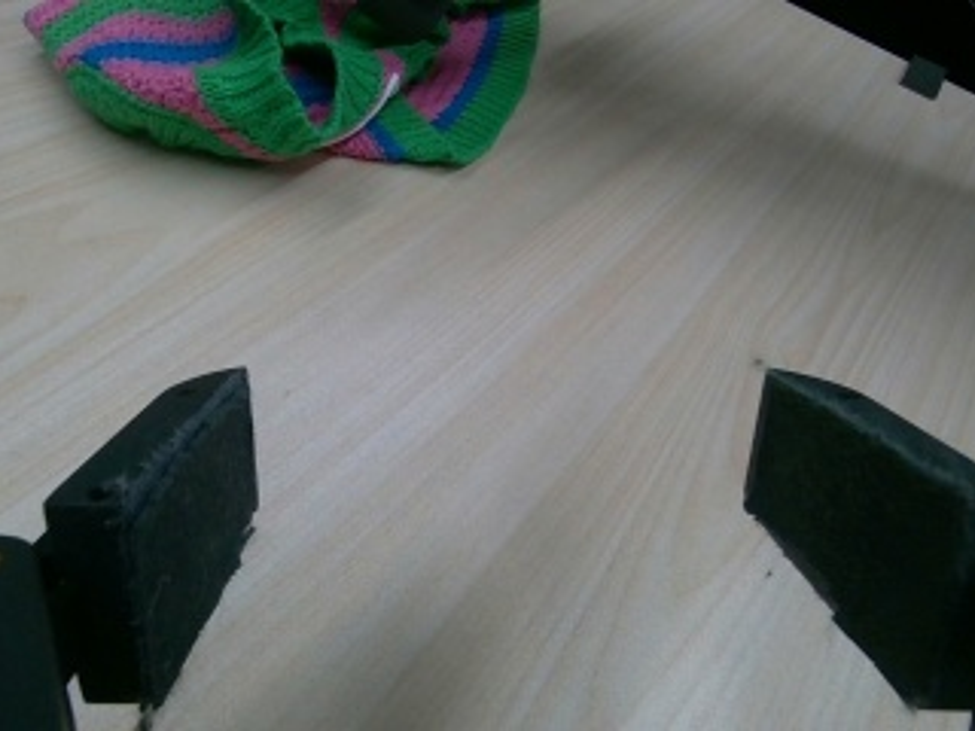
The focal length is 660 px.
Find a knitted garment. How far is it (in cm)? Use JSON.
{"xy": [257, 80], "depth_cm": 18.8}
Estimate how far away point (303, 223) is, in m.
0.205
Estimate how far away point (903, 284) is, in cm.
25.1
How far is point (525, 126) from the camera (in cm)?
26.3
